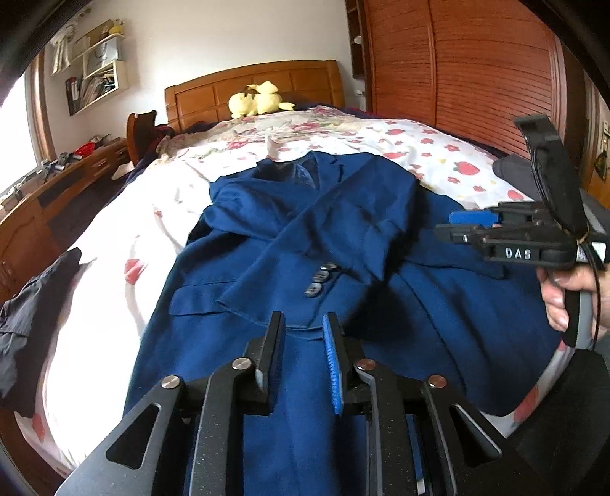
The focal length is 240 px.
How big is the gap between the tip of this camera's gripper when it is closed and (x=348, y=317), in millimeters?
59

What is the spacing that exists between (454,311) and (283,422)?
0.166 metres

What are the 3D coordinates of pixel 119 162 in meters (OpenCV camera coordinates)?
(-1.431, -0.759, 1.329)

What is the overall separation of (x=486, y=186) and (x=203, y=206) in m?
0.654

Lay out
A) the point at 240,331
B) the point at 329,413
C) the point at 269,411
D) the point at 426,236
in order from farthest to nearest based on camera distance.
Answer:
the point at 426,236, the point at 240,331, the point at 329,413, the point at 269,411

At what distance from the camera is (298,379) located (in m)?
0.153

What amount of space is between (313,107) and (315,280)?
71.27 inches

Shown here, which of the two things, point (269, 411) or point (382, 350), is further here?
point (382, 350)

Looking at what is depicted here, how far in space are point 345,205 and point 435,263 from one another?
6.21 inches

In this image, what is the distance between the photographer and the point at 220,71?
1.376 metres

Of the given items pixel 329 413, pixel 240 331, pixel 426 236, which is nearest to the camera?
pixel 329 413

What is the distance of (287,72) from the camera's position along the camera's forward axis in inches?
56.91

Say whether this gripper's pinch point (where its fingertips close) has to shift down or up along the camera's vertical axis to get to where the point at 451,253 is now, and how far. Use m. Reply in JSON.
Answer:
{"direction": "up", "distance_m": 0.043}

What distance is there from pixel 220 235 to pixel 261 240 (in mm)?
57

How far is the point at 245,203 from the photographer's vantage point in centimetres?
33.3

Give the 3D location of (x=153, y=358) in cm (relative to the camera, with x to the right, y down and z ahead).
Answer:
(-12.0, 7.8, 15.2)

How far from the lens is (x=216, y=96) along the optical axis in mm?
1418

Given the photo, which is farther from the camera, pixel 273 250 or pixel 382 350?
pixel 273 250

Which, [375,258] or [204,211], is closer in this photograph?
[375,258]

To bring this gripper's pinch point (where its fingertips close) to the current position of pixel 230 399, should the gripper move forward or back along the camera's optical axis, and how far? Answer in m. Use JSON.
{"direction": "back", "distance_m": 0.071}

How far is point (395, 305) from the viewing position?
20.0cm

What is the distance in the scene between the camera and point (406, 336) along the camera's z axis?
17.5 centimetres

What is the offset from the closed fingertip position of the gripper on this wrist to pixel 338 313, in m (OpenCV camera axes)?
(0.027, 0.006, 0.048)

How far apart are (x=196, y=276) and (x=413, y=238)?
0.262 metres

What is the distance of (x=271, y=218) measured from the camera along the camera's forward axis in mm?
312

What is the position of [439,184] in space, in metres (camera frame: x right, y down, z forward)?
(0.324, -0.180, 0.482)

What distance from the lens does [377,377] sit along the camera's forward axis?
0.070 metres
